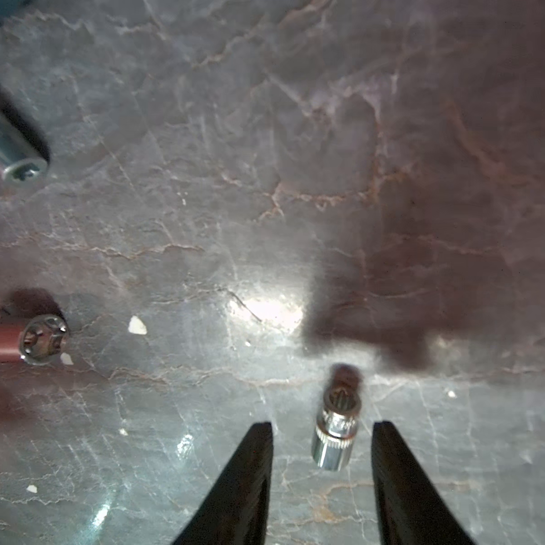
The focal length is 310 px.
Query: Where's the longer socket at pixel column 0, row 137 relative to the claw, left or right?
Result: left
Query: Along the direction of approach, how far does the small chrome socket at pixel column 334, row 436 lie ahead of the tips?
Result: roughly 0.01 metres
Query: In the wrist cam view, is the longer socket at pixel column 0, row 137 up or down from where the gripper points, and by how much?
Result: up by 0.08 metres
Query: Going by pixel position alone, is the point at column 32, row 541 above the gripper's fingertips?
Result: no
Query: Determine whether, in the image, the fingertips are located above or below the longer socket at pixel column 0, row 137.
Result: below
